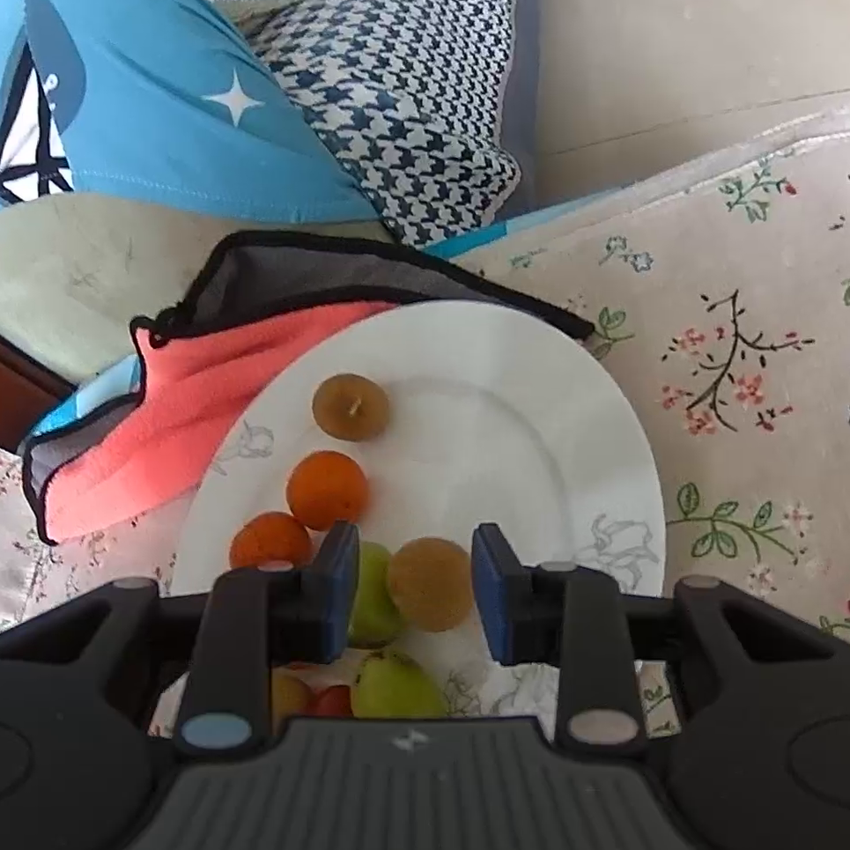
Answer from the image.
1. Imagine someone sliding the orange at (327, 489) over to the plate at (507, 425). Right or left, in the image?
right
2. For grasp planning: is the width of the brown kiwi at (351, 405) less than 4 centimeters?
Yes.
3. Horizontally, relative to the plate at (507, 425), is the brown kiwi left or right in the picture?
left
